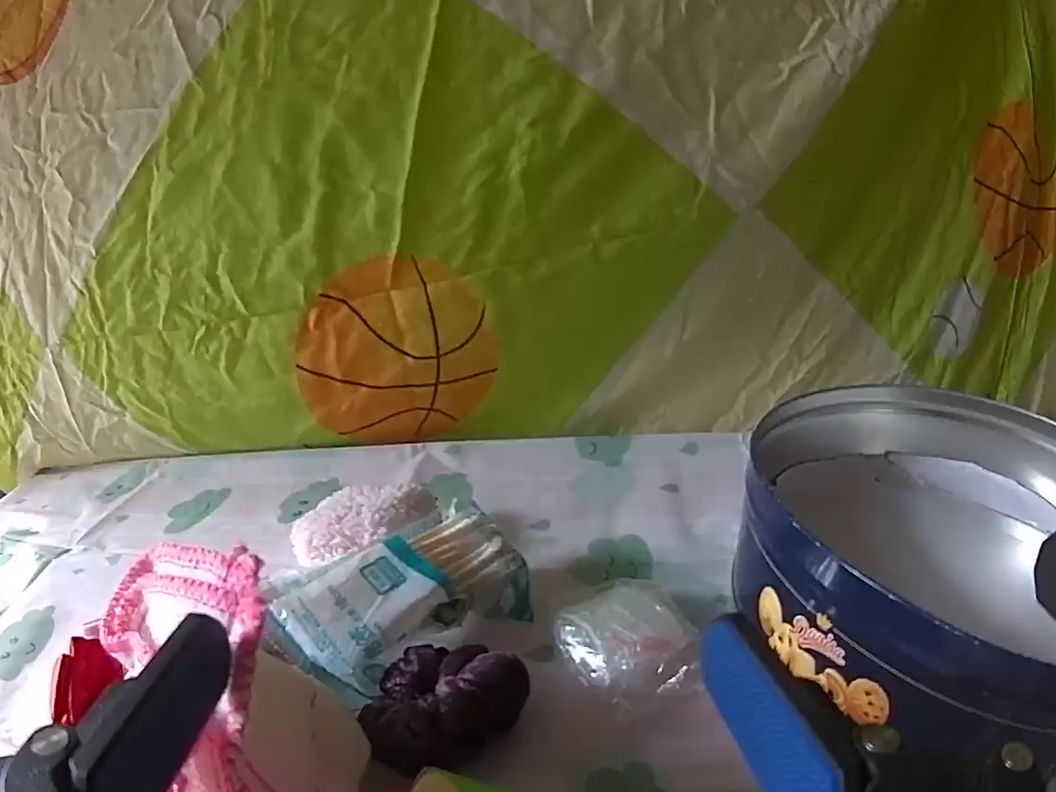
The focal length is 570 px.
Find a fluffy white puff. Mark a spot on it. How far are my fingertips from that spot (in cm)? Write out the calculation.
Where the fingertips would meet: at (462, 604), depth ≈ 13.1 cm
Fluffy white puff: at (360, 517), depth ≈ 28.9 cm
Ahead = object depth − fingertip depth = 28.9 − 13.1 = 15.8 cm
Right of the fingertips ≈ -5.3 cm
Down from the fingertips ≈ -0.3 cm
Straight-line distance = √(ahead² + right² + down²) = √(15.8² + (-5.3)² + (-0.3)²) = 16.7 cm
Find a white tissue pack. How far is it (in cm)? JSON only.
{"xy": [354, 611], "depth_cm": 21.7}
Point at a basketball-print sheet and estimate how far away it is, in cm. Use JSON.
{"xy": [388, 192], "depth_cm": 33.4}
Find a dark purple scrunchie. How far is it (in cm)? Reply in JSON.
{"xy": [443, 698], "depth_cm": 18.1}
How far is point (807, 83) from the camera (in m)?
0.27
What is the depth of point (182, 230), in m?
0.35
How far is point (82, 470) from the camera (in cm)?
49.7
